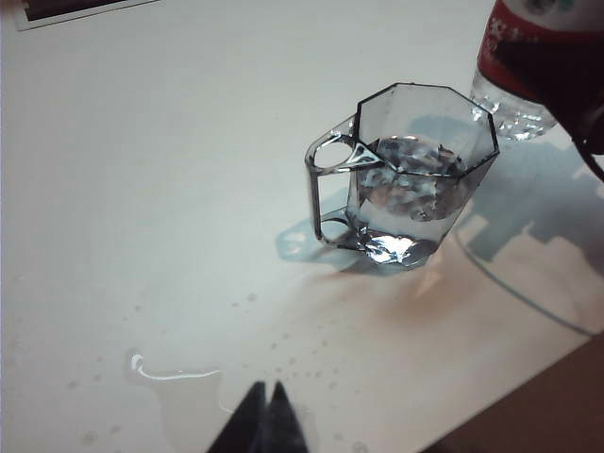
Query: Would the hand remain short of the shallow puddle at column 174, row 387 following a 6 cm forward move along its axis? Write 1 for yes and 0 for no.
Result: 1
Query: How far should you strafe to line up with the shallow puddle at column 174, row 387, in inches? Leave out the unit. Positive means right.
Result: -2.8
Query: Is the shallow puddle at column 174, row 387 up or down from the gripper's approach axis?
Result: down
